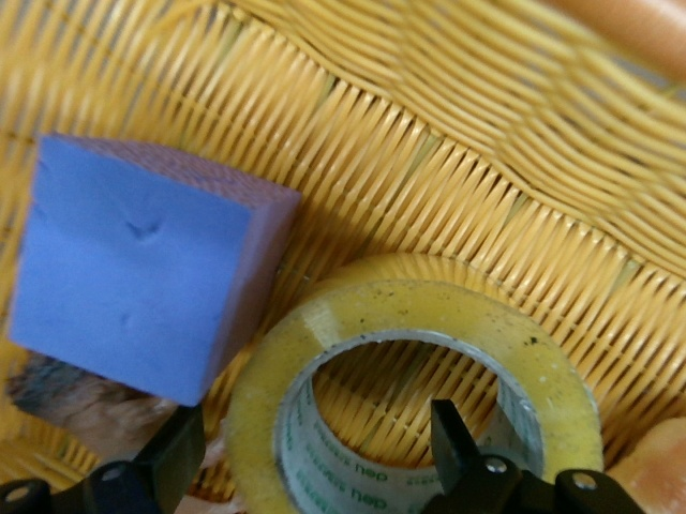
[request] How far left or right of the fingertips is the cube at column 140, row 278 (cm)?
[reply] 4.5cm to the left
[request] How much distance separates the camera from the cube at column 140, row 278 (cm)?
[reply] approx. 11.1cm
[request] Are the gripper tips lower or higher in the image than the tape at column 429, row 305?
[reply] lower
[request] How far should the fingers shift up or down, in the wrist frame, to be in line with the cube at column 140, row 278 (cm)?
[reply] 6.0cm up
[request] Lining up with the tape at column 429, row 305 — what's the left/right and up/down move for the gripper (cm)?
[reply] 3.3cm to the right and 5.3cm up
